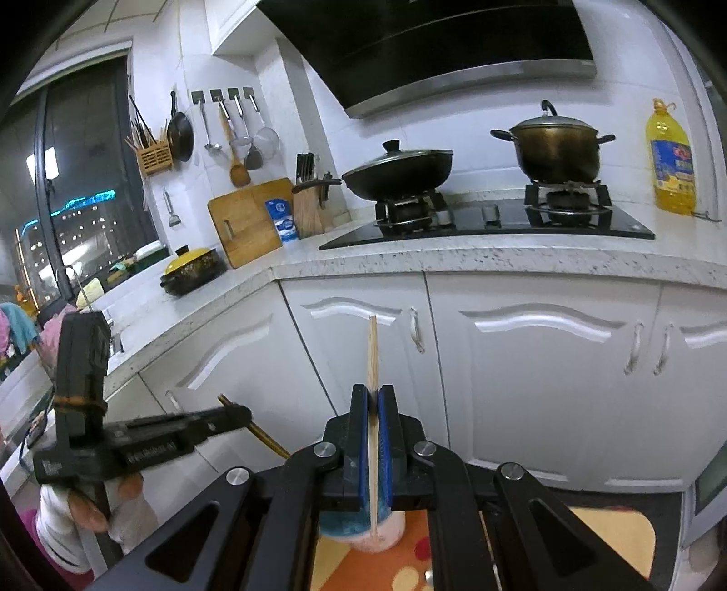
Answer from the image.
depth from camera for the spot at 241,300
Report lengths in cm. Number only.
69.0
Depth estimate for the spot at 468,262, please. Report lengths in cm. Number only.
42.4
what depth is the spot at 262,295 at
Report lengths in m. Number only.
0.744
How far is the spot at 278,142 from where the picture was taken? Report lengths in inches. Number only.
39.0
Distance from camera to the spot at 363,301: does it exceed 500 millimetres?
Yes
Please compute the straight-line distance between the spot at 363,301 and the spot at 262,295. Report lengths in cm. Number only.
30.5
